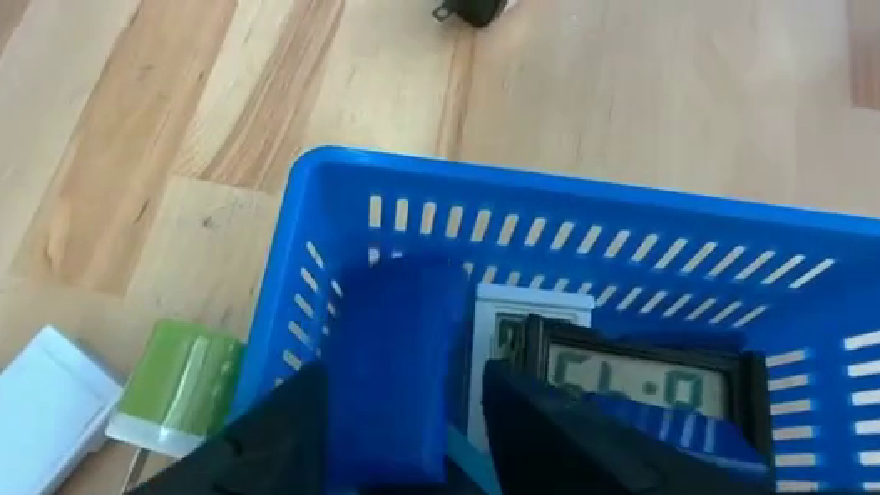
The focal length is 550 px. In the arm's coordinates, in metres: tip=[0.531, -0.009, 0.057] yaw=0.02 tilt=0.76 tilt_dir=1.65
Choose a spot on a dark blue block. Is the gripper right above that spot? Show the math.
Dark blue block: at (409, 362)
Going straight down, the gripper lands at: (414, 412)
Offset right in the image ≈ -0.001 m
Offset up in the image ≈ 0.014 m
Image right, in the arm's axes = (cos(yaw), sin(yaw)) = (cos(0.02), sin(0.02)) = (1.000, 0.020)
Image up, in the arm's axes = (-sin(yaw), cos(yaw)) = (-0.020, 1.000)
Move = offset right × image right + offset up × image up = -0.001 × (1.000, 0.020) + 0.014 × (-0.020, 1.000) = (-0.001, 0.014) m
Goal = tip + move = (0.531, -0.009) + (-0.001, 0.014) = (0.530, 0.005) m
Length of the move = √((-0.001)² + 0.014²) = 0.014 m
Lined up (within 0.02 m)? 0.014 < 0.02, so yes
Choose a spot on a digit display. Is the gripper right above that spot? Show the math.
Digit display: at (619, 383)
Going straight down, the gripper lands at: (414, 412)
Offset right in the image ≈ 0.054 m
Offset up in the image ≈ 0.009 m
Image right, in the arm's axes = (cos(yaw), sin(yaw)) = (cos(0.02), sin(0.02)) = (1.000, 0.020)
Image up, in the arm's axes = (-sin(yaw), cos(yaw)) = (-0.020, 1.000)
Move = offset right × image right + offset up × image up = 0.054 × (1.000, 0.020) + 0.009 × (-0.020, 1.000) = (0.054, 0.010) m
Goal = tip + move = (0.531, -0.009) + (0.054, 0.010) = (0.585, 0.001) m
Length of the move = √(0.054² + 0.010²) = 0.055 m
Lined up (within 0.02 m)? 0.055 ≥ 0.02, so no
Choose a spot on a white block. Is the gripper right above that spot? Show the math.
White block: at (9, 437)
Going straight down, the gripper lands at: (414, 412)
Offset right in the image ≈ -0.114 m
Offset up in the image ≈ -0.003 m
Image right, in the arm's axes = (cos(yaw), sin(yaw)) = (cos(0.02), sin(0.02)) = (1.000, 0.020)
Image up, in the arm's axes = (-sin(yaw), cos(yaw)) = (-0.020, 1.000)
Move = offset right × image right + offset up × image up = -0.114 × (1.000, 0.020) + (-0.003) × (-0.020, 1.000) = (-0.114, -0.005) m
Goal = tip + move = (0.531, -0.009) + (-0.114, -0.005) = (0.417, -0.014) m
Length of the move = √((-0.114)² + (-0.005)²) = 0.114 m
Lined up (within 0.02 m)? 0.114 ≥ 0.02, so no
